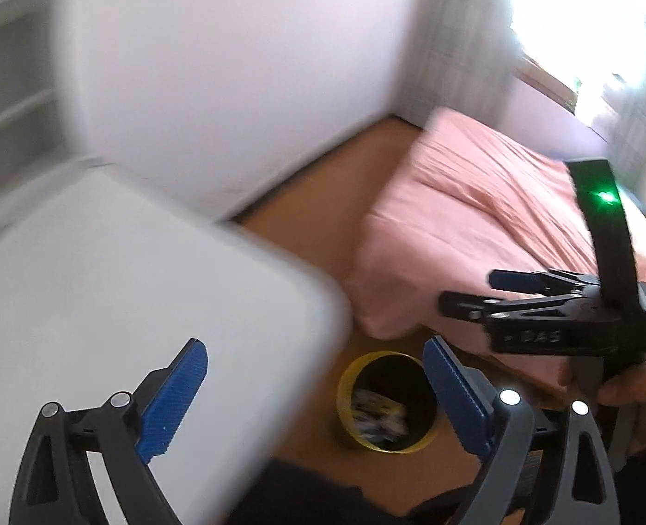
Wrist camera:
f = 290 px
From where this photo was taken, how far away is the spot at <170, 378>, in m?
Answer:
0.074
The spot at <514, 214> and the spot at <488, 51>: which of them is farther from the lens?
Answer:
spot at <488, 51>
Between the spot at <414, 261> and the spot at <287, 64>, what's closest to the camera?
Answer:
spot at <414, 261>
Give me the depth of the spot at <382, 116>. Answer in m.
Answer:
2.283
Is it more than 1.4 m from the camera to the spot at <468, 481>? Answer yes or no.
Answer:
No
